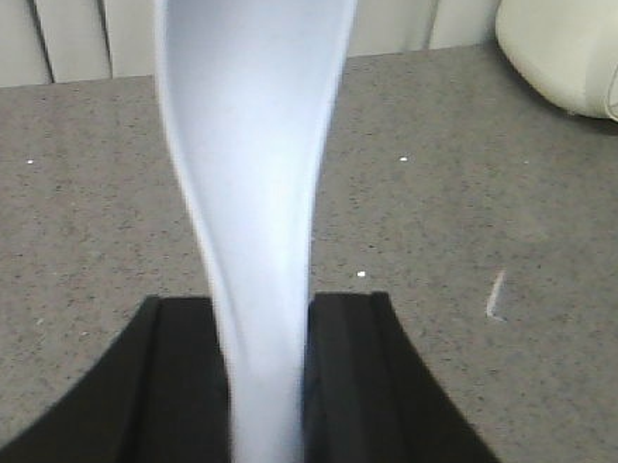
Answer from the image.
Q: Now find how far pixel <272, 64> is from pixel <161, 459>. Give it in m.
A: Somewhere around 0.065 m.
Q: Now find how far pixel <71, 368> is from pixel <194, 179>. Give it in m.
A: Somewhere around 0.424 m.
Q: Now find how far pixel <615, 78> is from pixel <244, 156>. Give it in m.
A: Somewhere around 0.612 m.
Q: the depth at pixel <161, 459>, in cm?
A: About 7.9 cm from the camera.
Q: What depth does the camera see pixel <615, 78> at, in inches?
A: Roughly 25.0 in from the viewpoint.
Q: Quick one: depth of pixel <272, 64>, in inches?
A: Looks like 4.5 in.
